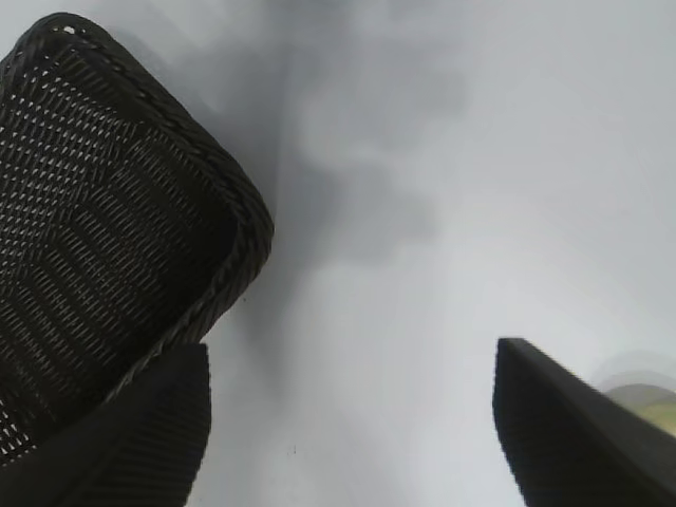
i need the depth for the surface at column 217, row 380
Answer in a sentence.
Relative to the camera, the surface at column 217, row 380 sits at a depth of 0.373 metres.
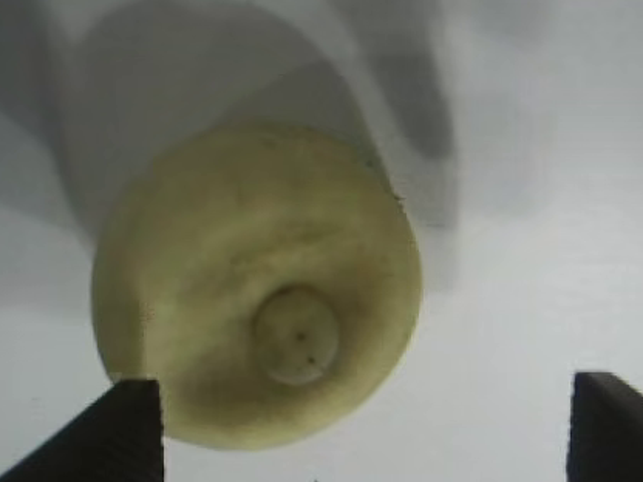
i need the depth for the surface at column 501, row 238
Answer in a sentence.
Relative to the camera, the surface at column 501, row 238 sits at a depth of 0.176 metres.
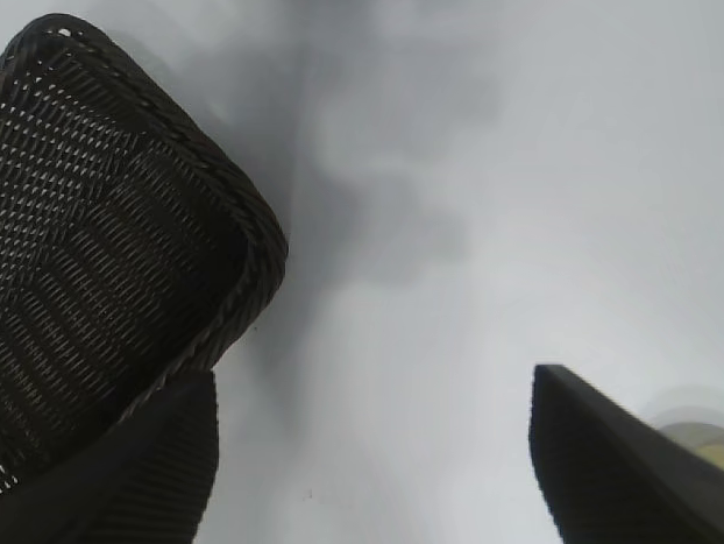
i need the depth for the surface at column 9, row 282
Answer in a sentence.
Relative to the camera, the surface at column 9, row 282 sits at a depth of 0.396 metres.
